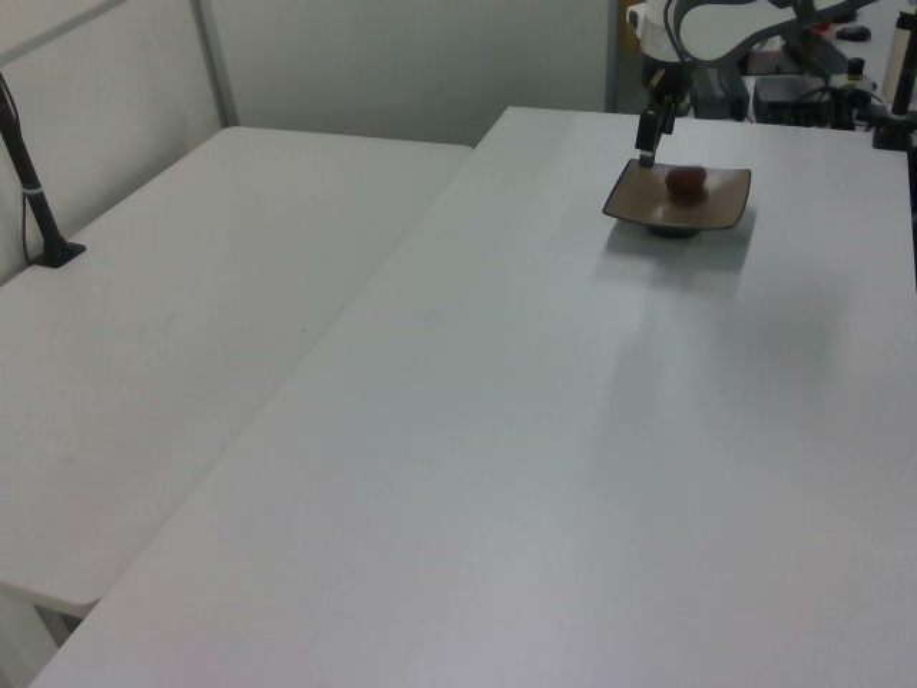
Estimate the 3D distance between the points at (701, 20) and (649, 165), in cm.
30.3
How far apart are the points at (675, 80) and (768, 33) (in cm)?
21.7
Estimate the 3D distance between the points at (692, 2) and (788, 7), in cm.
11.1
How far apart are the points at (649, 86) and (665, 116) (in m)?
0.054
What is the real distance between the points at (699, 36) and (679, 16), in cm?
3.9
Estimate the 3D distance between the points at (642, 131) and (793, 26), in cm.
29.2
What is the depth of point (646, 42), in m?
1.183
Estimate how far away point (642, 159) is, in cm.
129.8
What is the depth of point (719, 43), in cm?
102.3
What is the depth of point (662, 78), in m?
1.207
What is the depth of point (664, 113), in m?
1.252
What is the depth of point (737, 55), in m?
1.035
